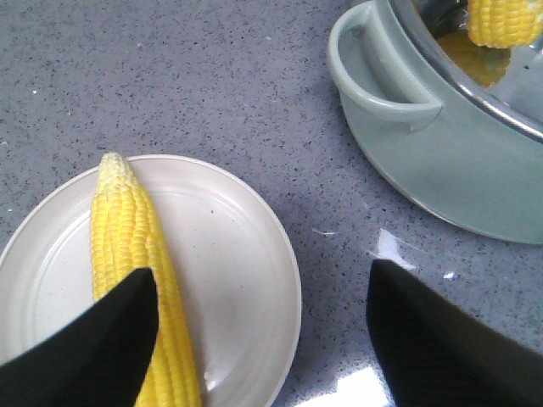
Q1. Checking: how far is the point at 520,160 from my camera right now, in centimetres? Just the number.
A1. 20.0

Q2. Quick one: depth of the point at 343,255, in centimetres? Just the number.
A2. 28.7

Q3. How far would I have to move to get from the point at 520,160 to the point at 83,156 in a straight line, in centimetres? Just the number.
A3. 28.7

Q4. How far away from the viewer does the point at 477,70 sit, in centimetres? Just the number.
A4. 29.5

